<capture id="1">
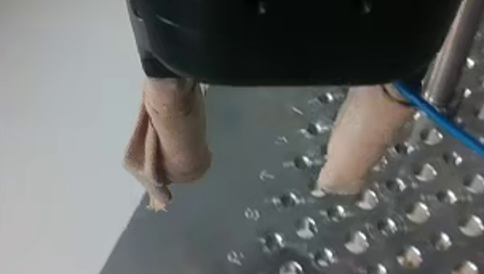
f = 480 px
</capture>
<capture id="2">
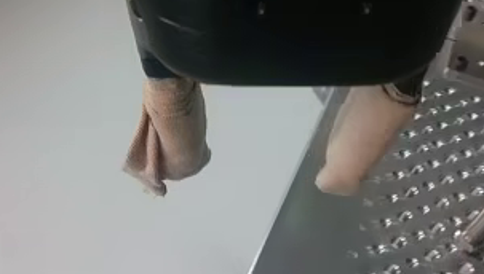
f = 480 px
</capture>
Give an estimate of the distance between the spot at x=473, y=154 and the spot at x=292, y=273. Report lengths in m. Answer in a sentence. Going straight from the spot at x=473, y=154 to the spot at x=292, y=273 covers 0.164 m.
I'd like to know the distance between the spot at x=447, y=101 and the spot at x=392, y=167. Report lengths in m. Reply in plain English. Straight-line distance, the spot at x=447, y=101 to the spot at x=392, y=167: 0.089 m.
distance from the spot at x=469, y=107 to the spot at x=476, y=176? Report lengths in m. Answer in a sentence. As the crow flies, the spot at x=469, y=107 to the spot at x=476, y=176 is 0.067 m.
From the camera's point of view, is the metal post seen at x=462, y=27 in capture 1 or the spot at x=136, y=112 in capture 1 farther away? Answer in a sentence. Of the spot at x=136, y=112 in capture 1 and the metal post seen at x=462, y=27 in capture 1, the camera is farther from the spot at x=136, y=112 in capture 1.
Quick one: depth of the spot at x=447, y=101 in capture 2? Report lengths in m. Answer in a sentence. The photo places the spot at x=447, y=101 in capture 2 at a depth of 0.377 m.
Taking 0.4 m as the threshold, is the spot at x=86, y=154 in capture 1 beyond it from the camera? Nope
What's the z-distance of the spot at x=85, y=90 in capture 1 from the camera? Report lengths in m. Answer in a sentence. Measured from the camera, the spot at x=85, y=90 in capture 1 is 0.261 m away.
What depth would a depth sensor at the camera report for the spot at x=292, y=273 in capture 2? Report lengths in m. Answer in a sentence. The distance between the lens and the spot at x=292, y=273 in capture 2 is 0.276 m.
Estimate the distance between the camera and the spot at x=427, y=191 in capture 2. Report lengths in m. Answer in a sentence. From the lens, the spot at x=427, y=191 in capture 2 is about 0.320 m away.
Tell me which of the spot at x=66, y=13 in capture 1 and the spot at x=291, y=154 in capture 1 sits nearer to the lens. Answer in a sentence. Of the spot at x=66, y=13 in capture 1 and the spot at x=291, y=154 in capture 1, the lower depth value goes to the spot at x=291, y=154 in capture 1.
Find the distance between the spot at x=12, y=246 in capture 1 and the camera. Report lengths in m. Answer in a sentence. The spot at x=12, y=246 in capture 1 appears at a camera distance of 0.208 m.
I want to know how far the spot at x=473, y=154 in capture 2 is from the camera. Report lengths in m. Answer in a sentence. As far as I can tell, the spot at x=473, y=154 in capture 2 is 0.344 m from the camera.
